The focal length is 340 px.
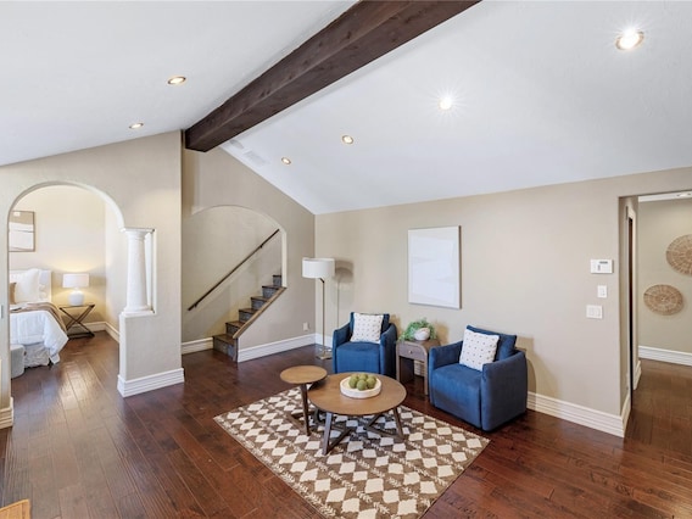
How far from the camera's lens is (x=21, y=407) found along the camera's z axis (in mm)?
3683

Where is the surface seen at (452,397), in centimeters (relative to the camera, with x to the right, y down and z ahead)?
(105, 135, 330)

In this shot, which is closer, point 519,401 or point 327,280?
point 519,401

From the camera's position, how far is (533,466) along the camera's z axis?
2528 millimetres

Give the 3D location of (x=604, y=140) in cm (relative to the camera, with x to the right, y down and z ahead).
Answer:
(205, -94, 263)

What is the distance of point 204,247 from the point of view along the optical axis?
619cm

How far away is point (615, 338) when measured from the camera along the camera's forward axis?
2.98m

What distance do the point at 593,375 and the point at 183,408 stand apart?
4.08 metres

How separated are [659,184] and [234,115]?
388 cm

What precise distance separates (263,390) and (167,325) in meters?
1.44

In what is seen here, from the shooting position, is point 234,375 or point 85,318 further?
point 85,318

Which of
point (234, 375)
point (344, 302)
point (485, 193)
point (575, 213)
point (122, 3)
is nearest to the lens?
point (122, 3)

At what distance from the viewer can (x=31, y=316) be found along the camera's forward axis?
5074 millimetres

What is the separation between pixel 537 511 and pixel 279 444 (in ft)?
6.38

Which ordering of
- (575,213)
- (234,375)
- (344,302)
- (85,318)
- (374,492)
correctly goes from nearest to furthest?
(374,492) → (575,213) → (234,375) → (344,302) → (85,318)

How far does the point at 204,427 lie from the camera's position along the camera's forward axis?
3.26m

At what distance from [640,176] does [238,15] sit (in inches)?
130

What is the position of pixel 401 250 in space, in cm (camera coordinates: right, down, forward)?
(79, -13, 483)

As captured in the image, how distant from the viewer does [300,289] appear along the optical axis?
599cm

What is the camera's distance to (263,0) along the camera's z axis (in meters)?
1.76

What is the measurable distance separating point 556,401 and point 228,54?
413 centimetres

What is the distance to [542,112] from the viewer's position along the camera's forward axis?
8.40ft

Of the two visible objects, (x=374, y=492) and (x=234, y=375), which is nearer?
(x=374, y=492)
